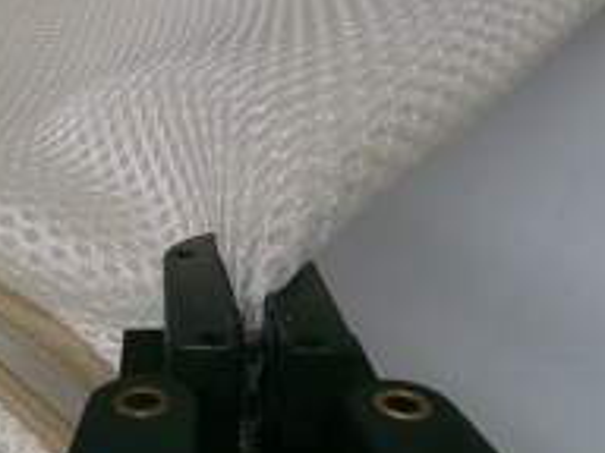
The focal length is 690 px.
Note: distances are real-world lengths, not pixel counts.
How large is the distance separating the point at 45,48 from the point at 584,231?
0.521 ft

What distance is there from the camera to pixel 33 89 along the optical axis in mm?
176

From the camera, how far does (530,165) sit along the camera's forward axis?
21.2 cm

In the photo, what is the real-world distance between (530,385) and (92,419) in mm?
139

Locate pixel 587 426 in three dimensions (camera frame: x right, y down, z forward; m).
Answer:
(0.066, 0.048, 0.174)

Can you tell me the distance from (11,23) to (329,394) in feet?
0.569

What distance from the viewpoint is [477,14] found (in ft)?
0.505

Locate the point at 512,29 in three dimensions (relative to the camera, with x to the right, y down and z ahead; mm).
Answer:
(41, -39, 150)

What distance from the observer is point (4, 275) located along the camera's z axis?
11.7 centimetres

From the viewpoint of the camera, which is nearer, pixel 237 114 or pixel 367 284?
pixel 237 114

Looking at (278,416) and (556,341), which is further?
(556,341)

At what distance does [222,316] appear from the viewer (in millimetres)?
84

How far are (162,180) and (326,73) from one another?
39 mm

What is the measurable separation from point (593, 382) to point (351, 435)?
0.418ft

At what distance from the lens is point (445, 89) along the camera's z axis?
0.130m

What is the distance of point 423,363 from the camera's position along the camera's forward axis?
0.599 feet

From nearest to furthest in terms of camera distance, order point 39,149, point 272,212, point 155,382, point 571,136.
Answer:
point 155,382 < point 272,212 < point 39,149 < point 571,136

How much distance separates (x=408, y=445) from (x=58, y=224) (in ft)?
0.245

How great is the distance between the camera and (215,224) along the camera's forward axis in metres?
0.111

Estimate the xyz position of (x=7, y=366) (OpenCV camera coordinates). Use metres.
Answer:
(-0.054, 0.026, 0.118)

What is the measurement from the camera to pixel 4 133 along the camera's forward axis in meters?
0.154

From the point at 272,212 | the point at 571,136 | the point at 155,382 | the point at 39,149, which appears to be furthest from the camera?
the point at 571,136
